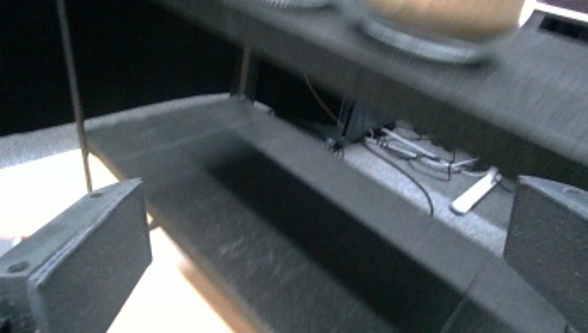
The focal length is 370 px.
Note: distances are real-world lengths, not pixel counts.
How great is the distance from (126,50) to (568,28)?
5.739 feet

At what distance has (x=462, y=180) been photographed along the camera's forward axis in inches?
66.64

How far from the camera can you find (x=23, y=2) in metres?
1.006

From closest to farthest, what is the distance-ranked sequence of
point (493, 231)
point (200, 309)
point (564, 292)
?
point (564, 292)
point (200, 309)
point (493, 231)

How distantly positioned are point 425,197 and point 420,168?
0.222 m

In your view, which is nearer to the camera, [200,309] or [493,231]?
[200,309]

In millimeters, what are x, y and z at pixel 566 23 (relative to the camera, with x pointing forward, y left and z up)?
(1553, -1153, 606)

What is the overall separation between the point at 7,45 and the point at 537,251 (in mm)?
1339

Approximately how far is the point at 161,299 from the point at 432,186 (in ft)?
4.669

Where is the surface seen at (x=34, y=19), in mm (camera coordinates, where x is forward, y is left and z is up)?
(1045, 740, 420)

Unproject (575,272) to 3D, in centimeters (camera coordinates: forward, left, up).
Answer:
(7.3, -5.6, -2.1)

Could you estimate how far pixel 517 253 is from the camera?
8.7cm

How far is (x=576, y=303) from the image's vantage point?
0.240 ft

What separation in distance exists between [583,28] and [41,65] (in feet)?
6.705

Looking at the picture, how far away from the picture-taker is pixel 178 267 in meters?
0.363

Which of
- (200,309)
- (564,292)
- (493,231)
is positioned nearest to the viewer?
(564,292)

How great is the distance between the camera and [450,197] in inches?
60.78

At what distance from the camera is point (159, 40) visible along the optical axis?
3.868ft

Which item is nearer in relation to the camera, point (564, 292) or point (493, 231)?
point (564, 292)

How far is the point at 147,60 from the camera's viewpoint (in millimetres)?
1191

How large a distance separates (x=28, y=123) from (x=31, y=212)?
1.025 metres

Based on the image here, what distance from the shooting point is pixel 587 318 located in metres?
0.072
